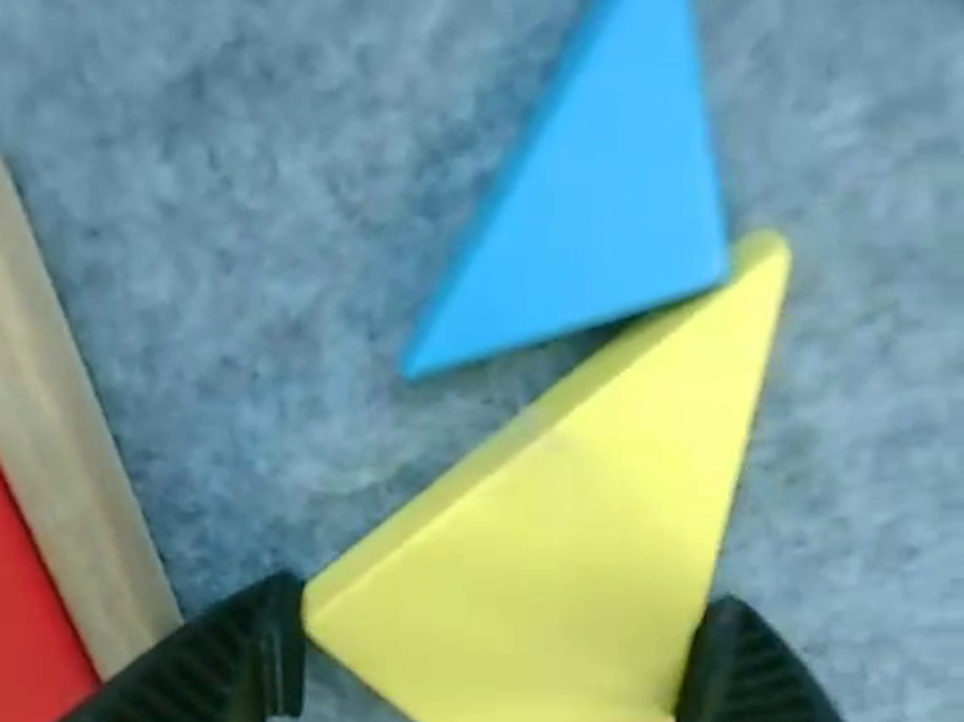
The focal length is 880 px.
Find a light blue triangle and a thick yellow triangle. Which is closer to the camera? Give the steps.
Light blue triangle: at (594, 182), depth: about 8.3 cm
Thick yellow triangle: at (555, 611), depth: about 10.5 cm
Comparison: 8.3 < 10.5
Answer: light blue triangle
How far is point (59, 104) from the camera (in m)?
0.087
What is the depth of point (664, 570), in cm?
10.3
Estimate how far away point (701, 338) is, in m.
0.090
